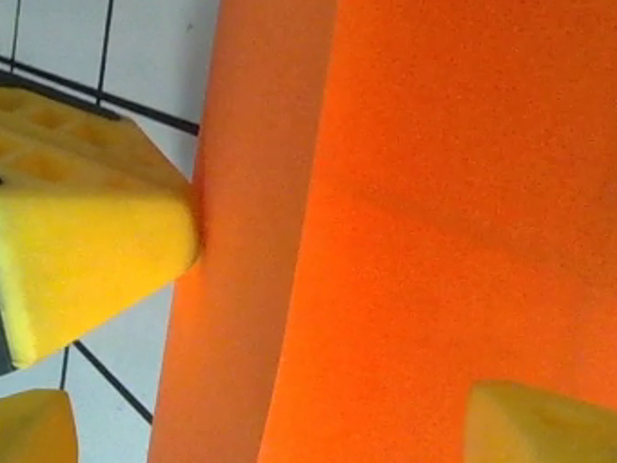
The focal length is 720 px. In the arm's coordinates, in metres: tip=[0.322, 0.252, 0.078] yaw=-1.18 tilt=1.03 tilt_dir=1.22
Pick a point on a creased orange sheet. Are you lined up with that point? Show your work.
Creased orange sheet: at (470, 42)
Going straight down, the gripper lands at: (537, 371)
Error right in the image ≈ -0.008 m
Error up in the image ≈ 0.065 m
Image right, in the arm's axes = (cos(yaw), sin(yaw)) = (cos(-1.18), sin(-1.18)) = (0.381, -0.925)
Image up, in the arm's axes = (-sin(yaw), cos(yaw)) = (0.925, 0.381)
Move = error right × image right + error up × image up = -0.008 × (0.381, -0.925) + 0.065 × (0.925, 0.381) = (0.057, 0.032) m
Target = tip + move = (0.322, 0.252) + (0.057, 0.032) = (0.379, 0.284) m
Distance to move = √(0.057² + 0.032²) = 0.065 m
Lined up (within 0.02 m)? 0.065 ≥ 0.02, so no
